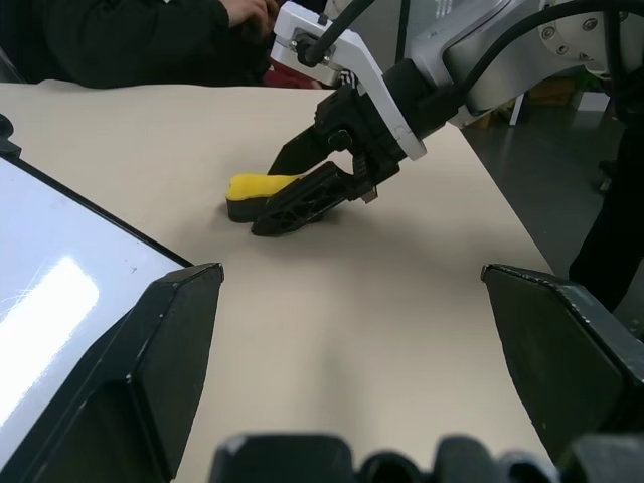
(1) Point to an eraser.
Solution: <264, 185>
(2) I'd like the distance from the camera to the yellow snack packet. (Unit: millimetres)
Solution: Not found.
